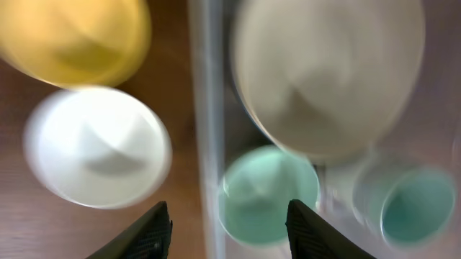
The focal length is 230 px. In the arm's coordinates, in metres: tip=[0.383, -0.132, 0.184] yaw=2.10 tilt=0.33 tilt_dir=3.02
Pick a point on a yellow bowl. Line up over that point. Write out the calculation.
Yellow bowl: at (75, 42)
Going straight down, the gripper lands at: (198, 126)
Gap right in the image ≈ -0.123 m
Gap up in the image ≈ 0.091 m
Image right, in the arm's axes = (cos(yaw), sin(yaw)) = (cos(2.10), sin(2.10)) = (-0.505, 0.863)
Image up, in the arm's axes = (-sin(yaw), cos(yaw)) = (-0.863, -0.505)
Move = gap right × image right + gap up × image up = -0.123 × (-0.505, 0.863) + 0.091 × (-0.863, -0.505) = (-0.016, -0.152) m
Target = tip + move = (0.383, -0.132) + (-0.016, -0.152) = (0.367, -0.284) m
Distance to move = √((-0.016)² + (-0.152)²) = 0.153 m
Lined up before moving (within 0.02 m)? 0.153 ≥ 0.02, so no
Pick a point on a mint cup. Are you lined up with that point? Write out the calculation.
Mint cup: at (269, 178)
Going straight down, the gripper lands at: (198, 126)
Gap right in the image ≈ 0.092 m
Gap up in the image ≈ -0.072 m
Image right, in the arm's axes = (cos(yaw), sin(yaw)) = (cos(2.10), sin(2.10)) = (-0.505, 0.863)
Image up, in the arm's axes = (-sin(yaw), cos(yaw)) = (-0.863, -0.505)
Move = gap right × image right + gap up × image up = 0.092 × (-0.505, 0.863) + (-0.072) × (-0.863, -0.505) = (0.016, 0.116) m
Target = tip + move = (0.383, -0.132) + (0.016, 0.116) = (0.399, -0.016) m
Distance to move = √(0.016² + 0.116²) = 0.117 m
Lined up (within 0.02 m)? 0.117 ≥ 0.02, so no
